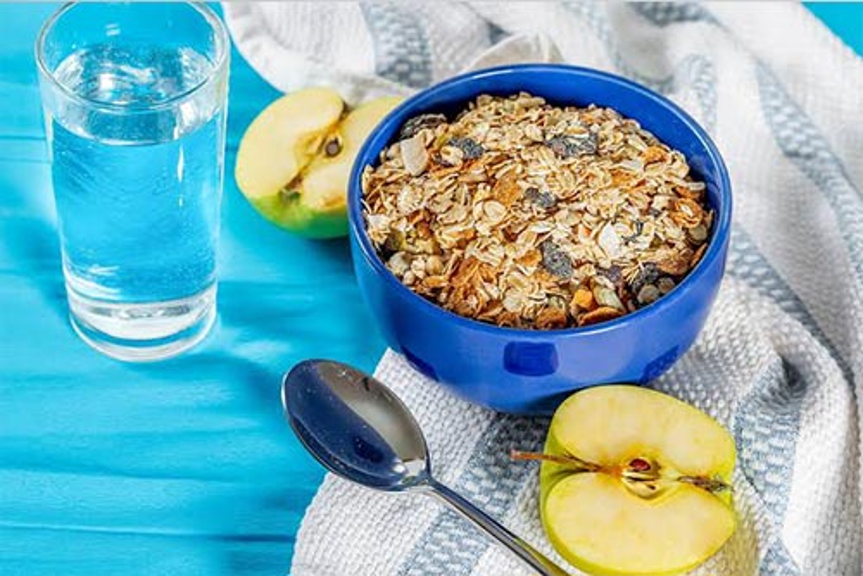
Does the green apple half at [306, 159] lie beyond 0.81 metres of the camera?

yes

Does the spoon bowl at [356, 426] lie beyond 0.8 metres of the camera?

yes

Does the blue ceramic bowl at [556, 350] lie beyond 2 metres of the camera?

no

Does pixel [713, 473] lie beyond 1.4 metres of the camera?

no

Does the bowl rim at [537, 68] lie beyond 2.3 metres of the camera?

no

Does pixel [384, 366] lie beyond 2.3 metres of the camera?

no

